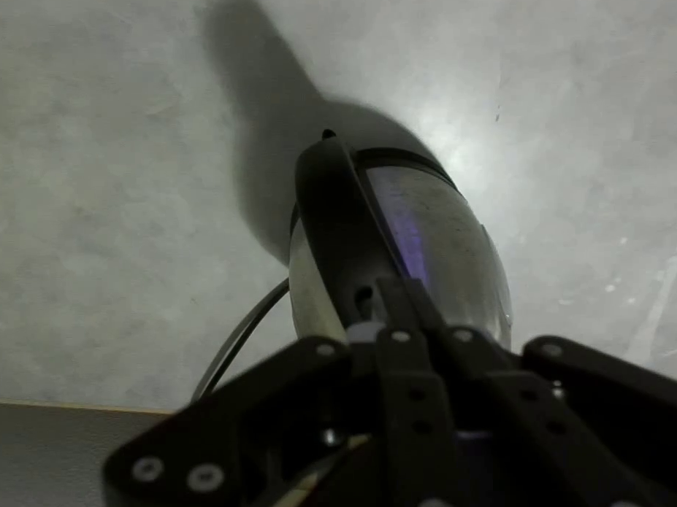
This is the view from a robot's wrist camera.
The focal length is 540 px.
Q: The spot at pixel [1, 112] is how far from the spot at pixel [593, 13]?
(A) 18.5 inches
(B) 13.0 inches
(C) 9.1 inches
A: (A)
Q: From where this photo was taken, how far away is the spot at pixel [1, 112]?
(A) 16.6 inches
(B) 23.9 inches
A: (A)
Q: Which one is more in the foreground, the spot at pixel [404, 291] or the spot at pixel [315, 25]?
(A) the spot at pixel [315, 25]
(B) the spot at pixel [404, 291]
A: (B)
